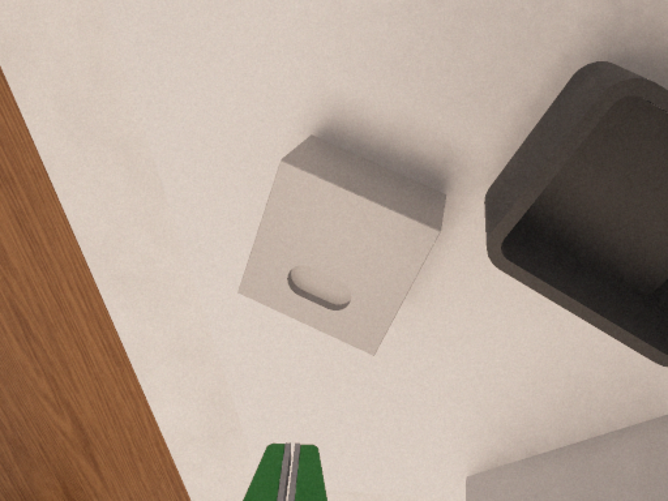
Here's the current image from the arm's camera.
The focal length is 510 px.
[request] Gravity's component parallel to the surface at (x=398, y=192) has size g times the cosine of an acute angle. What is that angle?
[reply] 0°
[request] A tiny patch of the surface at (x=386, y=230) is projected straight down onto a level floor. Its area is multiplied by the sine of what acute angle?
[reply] 90°
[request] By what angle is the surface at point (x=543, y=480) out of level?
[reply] 90°
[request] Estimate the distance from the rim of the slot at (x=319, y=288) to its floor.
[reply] 0.6 cm
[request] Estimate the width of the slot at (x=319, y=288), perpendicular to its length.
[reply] 1.9 cm
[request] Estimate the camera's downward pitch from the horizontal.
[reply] 61°
